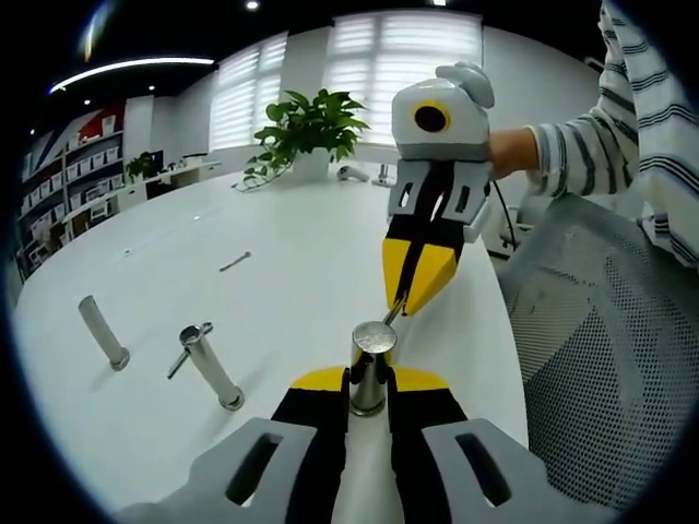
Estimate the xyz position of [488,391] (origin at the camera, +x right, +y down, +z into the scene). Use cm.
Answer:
(9.1, 9.2, 13.4)

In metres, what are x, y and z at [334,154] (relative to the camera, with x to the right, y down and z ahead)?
(-0.124, -0.457, 0.862)

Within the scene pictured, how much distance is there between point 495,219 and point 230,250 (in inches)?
92.89

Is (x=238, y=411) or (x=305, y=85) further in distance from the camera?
(x=305, y=85)

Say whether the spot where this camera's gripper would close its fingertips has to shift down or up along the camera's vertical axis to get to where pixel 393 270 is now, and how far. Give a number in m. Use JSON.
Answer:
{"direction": "up", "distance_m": 0.056}

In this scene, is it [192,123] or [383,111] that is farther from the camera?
[192,123]

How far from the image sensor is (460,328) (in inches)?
7.68

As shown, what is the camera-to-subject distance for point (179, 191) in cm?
70.1

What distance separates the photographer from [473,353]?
169 millimetres

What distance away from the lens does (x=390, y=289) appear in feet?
0.473

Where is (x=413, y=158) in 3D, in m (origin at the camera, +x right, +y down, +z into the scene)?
(0.041, -0.091, 0.179)

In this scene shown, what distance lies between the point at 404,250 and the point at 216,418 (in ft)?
0.544

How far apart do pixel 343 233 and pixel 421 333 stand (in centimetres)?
22.8

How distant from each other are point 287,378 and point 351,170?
2.728ft

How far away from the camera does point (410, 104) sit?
0.431ft

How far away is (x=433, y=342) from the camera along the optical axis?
17.9cm

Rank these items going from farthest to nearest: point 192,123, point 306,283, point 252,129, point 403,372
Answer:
1. point 192,123
2. point 252,129
3. point 306,283
4. point 403,372

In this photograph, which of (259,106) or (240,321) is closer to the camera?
(240,321)

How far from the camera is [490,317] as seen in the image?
0.689 feet

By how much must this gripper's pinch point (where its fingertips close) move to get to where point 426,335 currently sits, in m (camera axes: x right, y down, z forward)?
(0.049, 0.000, 0.070)

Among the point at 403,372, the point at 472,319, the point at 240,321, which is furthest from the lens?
the point at 472,319

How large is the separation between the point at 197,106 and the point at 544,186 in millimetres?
5219

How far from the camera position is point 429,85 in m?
0.121

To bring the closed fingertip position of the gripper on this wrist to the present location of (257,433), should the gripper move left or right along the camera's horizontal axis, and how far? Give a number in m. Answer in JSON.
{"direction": "left", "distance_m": 0.035}

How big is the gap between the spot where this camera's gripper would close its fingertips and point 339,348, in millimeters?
57

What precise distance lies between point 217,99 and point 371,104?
2.896 meters

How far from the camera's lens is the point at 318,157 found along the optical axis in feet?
2.391
